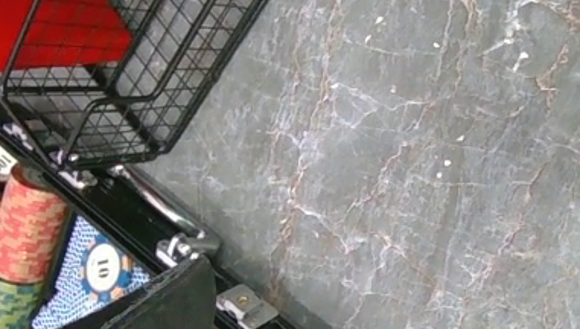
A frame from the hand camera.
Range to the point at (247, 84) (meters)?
~0.37 meters
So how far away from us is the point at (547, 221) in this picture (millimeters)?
~279 millimeters
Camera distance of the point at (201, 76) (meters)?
~0.39 meters
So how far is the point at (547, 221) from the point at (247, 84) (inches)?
~7 inches
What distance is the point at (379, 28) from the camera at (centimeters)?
~32 centimeters
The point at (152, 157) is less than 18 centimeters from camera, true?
no
